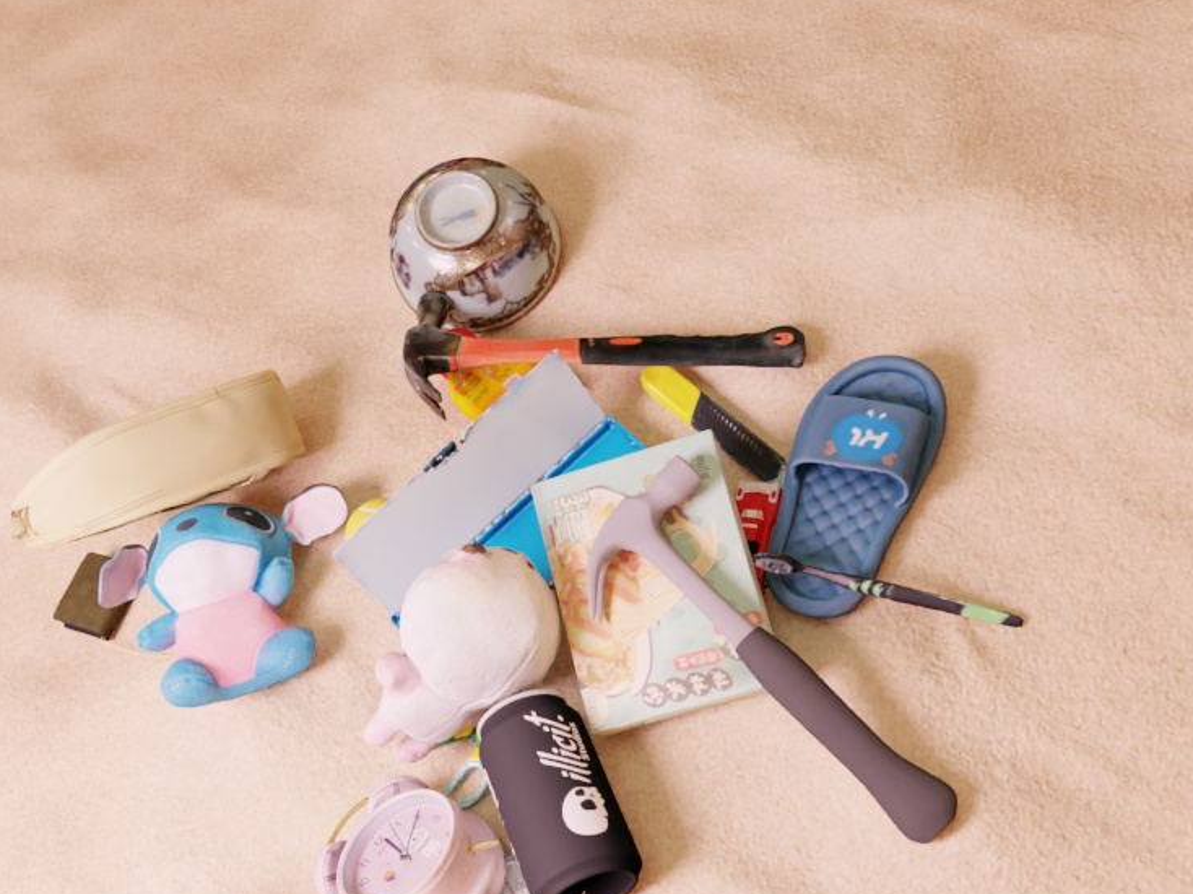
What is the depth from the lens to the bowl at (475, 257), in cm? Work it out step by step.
Edge pixels: (478, 157), (480, 335)
Real size across the view: about 15.6 cm
Size in pixels = sqrt((480 - 478)^2 + (335 - 157)^2) = 178 px
Focal length: about 1490 px
Depth = focal length * real size / size in pixels = 1490 * 15.6 / 178 = 130.6 cm
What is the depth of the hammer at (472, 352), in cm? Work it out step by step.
Edge pixels: (406, 331), (799, 367)
Real size across the view: about 32.3 cm
Size in pixels = sqrt((799 - 406)^2 + (367 - 331)^2) = 395 px
Depth = focal length * real size / size in pixels = 1490 * 32.3 / 395 = 121.8 cm
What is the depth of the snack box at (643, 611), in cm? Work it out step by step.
Edge pixels: (616, 457), (689, 713)
Real size across the view: about 19.5 cm
Size in pixels = sqrt((689 - 616)^2 + (713 - 457)^2) = 266 px
Depth = focal length * real size / size in pixels = 1490 * 19.5 / 266 = 109.2 cm
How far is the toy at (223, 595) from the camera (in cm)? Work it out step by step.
Edge pixels: (334, 486), (168, 702)
Real size across the view: about 22.9 cm
Size in pixels = sqrt((334 - 168)^2 + (702 - 486)^2) = 272 px
Depth = focal length * real size / size in pixels = 1490 * 22.9 / 272 = 125.4 cm
